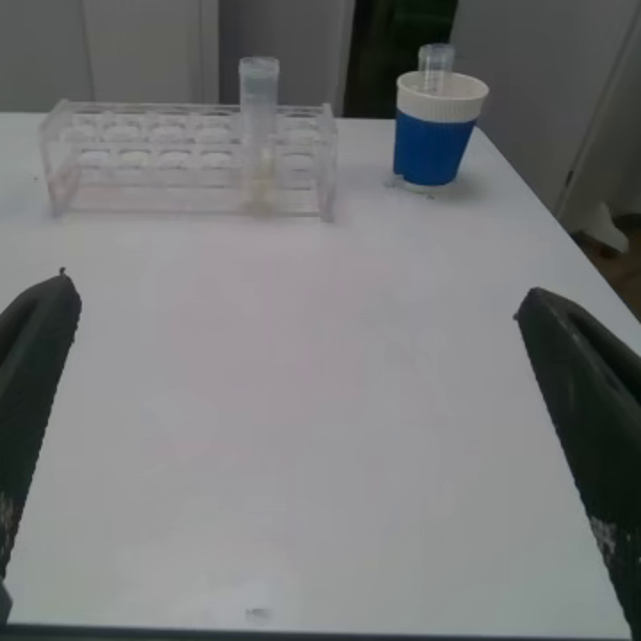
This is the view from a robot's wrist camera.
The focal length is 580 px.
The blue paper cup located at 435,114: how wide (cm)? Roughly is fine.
~6 cm
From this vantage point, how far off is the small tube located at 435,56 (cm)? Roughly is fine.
~52 cm
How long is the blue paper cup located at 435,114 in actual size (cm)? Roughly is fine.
~9 cm
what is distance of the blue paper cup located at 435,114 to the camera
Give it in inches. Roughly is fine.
~19 in
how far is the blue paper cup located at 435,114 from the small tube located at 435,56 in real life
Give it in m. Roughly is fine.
~0.07 m
